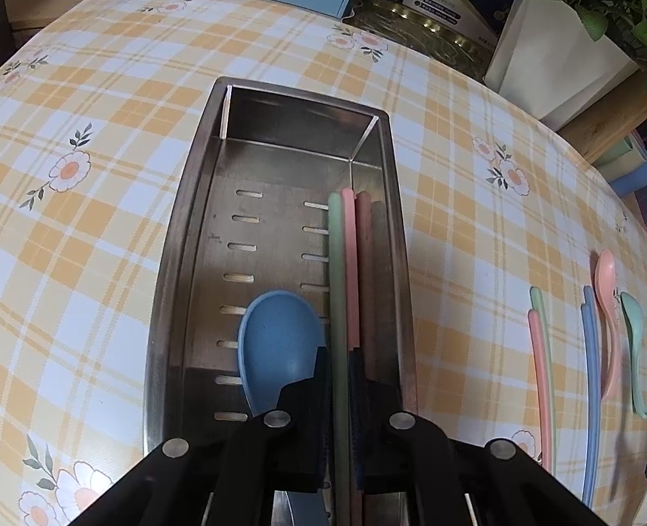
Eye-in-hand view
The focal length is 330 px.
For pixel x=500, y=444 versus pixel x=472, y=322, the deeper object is pixel x=472, y=322.
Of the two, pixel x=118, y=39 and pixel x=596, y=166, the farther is pixel x=596, y=166.
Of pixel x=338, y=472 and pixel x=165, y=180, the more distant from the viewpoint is pixel x=165, y=180.
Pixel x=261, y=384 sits 120 millimetres from the camera.
